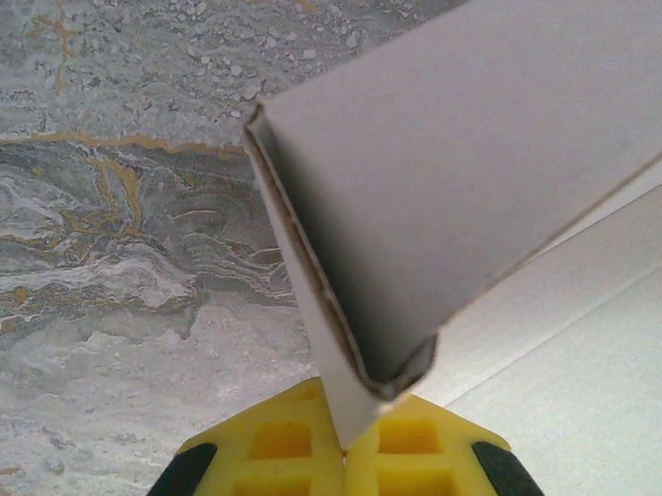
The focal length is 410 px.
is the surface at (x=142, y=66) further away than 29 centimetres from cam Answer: no
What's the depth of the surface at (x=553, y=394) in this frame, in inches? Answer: I'd say 6.7 inches.
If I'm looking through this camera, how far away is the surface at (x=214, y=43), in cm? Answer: It's about 12.6 centimetres away.
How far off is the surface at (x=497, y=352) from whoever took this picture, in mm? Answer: About 162 millimetres.
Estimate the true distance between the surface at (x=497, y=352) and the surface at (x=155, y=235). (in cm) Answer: About 13.5 centimetres.
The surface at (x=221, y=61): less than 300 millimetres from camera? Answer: yes
